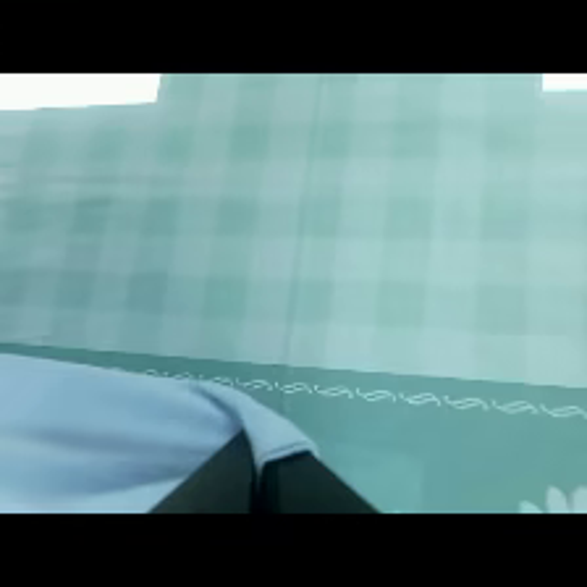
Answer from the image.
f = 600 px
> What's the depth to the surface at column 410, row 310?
It's roughly 0.518 m from the lens.
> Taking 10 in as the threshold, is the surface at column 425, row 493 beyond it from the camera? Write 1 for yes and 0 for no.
1
